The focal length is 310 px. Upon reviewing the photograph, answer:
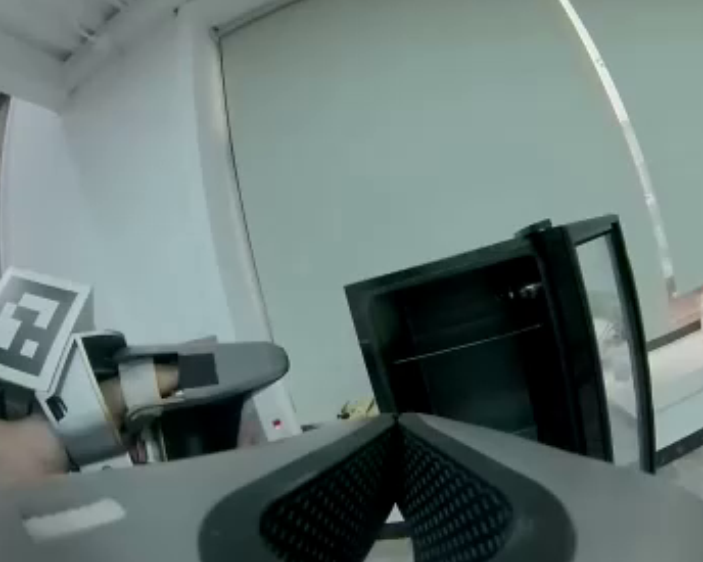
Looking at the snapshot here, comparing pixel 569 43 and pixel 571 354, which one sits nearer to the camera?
pixel 571 354

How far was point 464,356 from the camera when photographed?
0.760m

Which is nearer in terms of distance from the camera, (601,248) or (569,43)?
(601,248)

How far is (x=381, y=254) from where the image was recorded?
1150 mm

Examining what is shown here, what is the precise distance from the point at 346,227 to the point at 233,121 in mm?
781

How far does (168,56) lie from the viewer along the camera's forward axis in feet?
4.003

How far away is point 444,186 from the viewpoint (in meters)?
1.064

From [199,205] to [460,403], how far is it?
1158mm

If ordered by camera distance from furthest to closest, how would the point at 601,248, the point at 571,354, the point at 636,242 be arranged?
1. the point at 636,242
2. the point at 601,248
3. the point at 571,354

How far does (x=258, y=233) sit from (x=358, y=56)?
2.866 feet

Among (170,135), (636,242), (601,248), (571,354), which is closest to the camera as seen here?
(571,354)

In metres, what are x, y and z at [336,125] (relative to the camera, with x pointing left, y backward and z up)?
(0.077, -1.186, 0.630)

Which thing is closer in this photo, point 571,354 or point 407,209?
point 571,354

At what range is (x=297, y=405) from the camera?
50.71 inches

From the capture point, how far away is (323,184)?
1.213 m

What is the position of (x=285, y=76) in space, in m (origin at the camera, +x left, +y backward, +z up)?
(0.329, -1.255, 0.916)

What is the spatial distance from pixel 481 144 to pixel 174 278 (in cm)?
130.2

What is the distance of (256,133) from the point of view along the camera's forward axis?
4.294 ft

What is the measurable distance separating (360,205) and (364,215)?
0.143ft

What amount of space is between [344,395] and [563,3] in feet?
6.354

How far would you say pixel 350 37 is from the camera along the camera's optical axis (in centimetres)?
115.1

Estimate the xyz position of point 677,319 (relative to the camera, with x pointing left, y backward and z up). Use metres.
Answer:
(-1.264, -0.806, -0.171)

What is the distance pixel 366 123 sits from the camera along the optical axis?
114.5 cm
